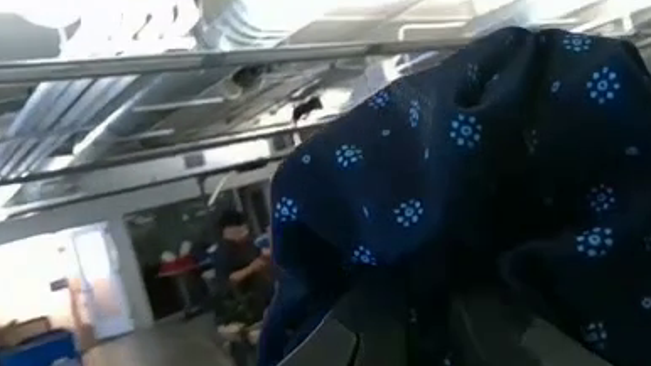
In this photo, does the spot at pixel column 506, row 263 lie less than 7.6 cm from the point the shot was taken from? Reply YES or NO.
NO.
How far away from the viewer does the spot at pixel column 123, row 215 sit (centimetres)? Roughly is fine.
528 cm.
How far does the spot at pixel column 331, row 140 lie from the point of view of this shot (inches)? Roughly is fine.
4 in.
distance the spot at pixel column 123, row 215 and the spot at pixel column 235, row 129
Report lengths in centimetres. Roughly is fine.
133 cm.
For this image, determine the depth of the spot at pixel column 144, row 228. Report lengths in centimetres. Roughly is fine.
530 cm.
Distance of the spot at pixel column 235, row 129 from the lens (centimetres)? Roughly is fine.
560 cm.
